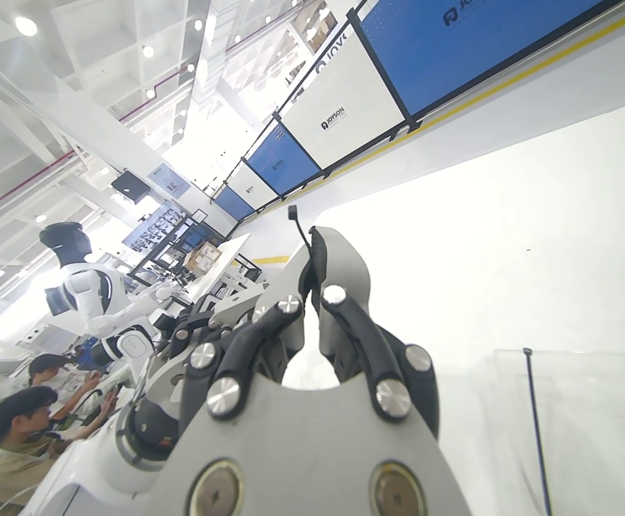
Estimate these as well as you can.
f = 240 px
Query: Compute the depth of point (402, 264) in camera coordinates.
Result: roughly 36.2cm
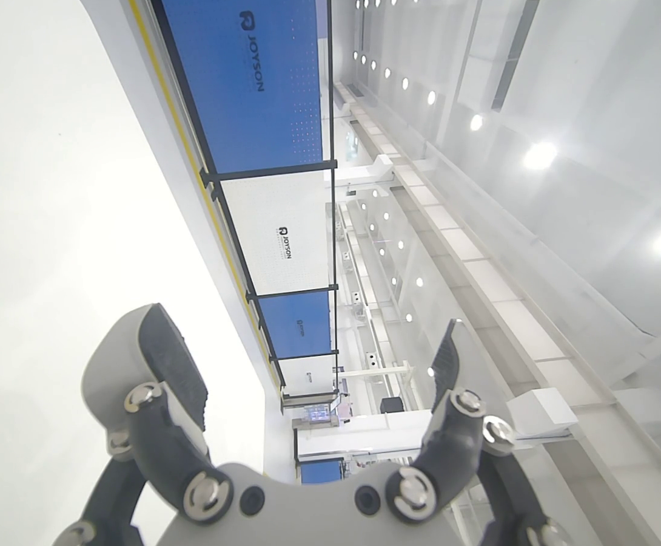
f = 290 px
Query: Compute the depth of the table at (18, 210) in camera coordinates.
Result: roughly 18.6cm
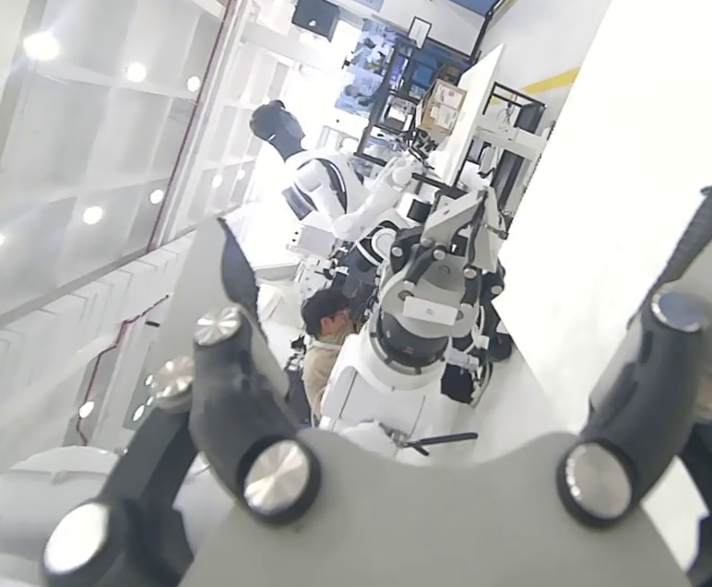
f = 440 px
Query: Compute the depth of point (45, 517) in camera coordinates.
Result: roughly 54.3cm
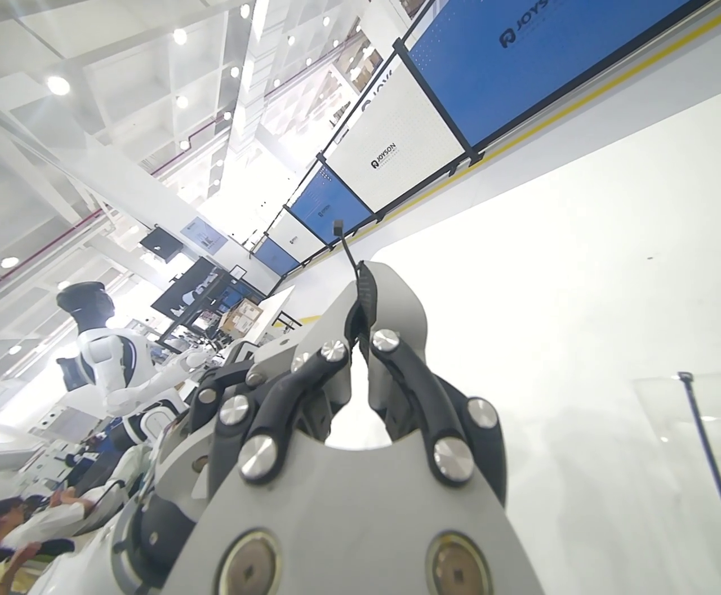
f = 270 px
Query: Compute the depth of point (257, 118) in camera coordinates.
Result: roughly 617.5cm
